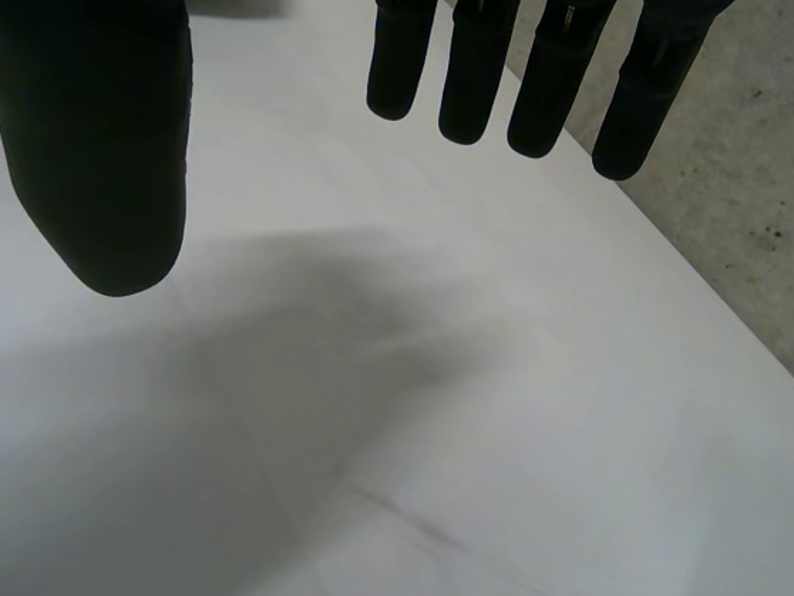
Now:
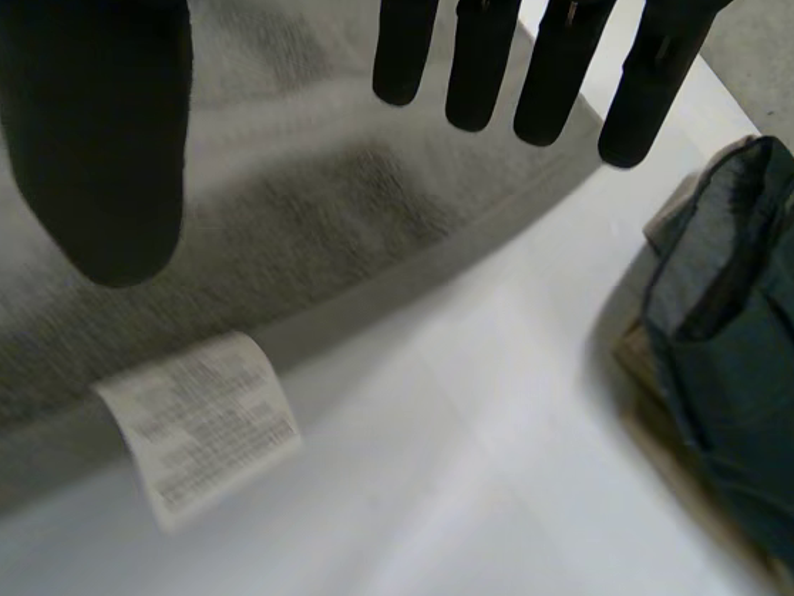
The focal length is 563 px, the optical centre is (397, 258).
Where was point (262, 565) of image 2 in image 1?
out of view
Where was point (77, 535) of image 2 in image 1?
out of view
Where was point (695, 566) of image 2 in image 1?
out of view
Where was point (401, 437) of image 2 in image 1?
out of view
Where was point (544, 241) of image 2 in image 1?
out of view
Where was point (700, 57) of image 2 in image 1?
[780, 365]
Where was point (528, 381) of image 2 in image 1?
out of view
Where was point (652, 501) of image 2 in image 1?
out of view
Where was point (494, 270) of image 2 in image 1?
out of view
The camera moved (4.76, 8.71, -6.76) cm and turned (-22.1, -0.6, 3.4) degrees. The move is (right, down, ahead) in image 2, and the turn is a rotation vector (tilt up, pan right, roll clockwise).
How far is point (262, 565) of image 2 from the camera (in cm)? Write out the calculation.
In image 1: out of view, so can't triangulate
Depth ≈ 16.9 cm
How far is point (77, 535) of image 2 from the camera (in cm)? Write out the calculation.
In image 1: out of view, so can't triangulate
Depth ≈ 14.9 cm
